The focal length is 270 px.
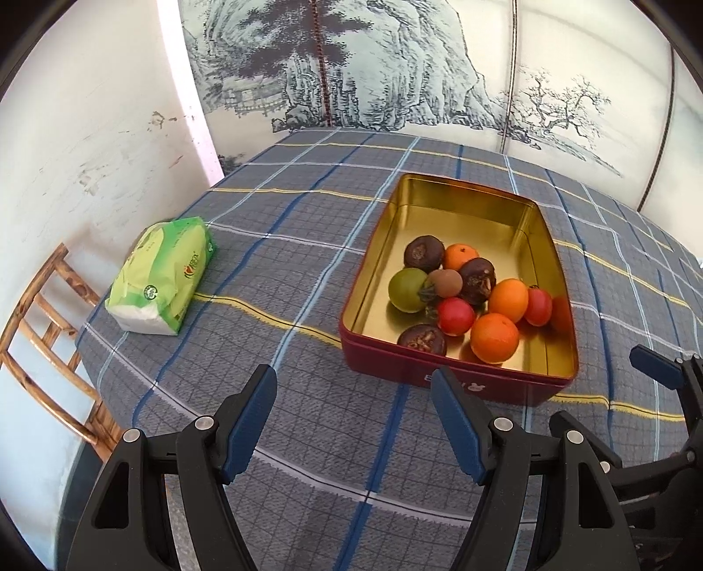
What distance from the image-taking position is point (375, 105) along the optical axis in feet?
1.948

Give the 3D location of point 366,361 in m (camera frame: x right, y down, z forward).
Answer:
(0.010, 0.044, 0.182)

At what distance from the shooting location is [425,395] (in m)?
0.186

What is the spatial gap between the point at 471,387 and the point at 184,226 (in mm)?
325

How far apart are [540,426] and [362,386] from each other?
0.486 ft

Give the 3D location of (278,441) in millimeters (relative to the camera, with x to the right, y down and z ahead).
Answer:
(-53, 104, 169)

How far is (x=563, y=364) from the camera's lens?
15.4cm

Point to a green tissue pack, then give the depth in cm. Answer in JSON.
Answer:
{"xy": [161, 274], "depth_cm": 21.8}

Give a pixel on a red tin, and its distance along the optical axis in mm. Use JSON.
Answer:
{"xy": [395, 364], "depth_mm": 171}

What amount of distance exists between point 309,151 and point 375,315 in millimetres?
434

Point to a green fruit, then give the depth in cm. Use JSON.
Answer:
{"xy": [407, 289], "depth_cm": 21.0}

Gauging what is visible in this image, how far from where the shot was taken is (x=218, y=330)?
227 mm

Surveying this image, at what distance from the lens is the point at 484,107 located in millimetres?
500

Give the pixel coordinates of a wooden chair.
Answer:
(48, 316)

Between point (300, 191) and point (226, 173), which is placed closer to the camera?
point (300, 191)

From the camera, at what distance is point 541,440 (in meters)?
0.063

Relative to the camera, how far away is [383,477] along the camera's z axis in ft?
0.488

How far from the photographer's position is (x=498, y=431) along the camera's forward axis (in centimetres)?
6.7

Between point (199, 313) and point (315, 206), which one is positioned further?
point (315, 206)

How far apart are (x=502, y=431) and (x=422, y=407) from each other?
121 mm

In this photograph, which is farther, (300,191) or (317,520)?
(300,191)
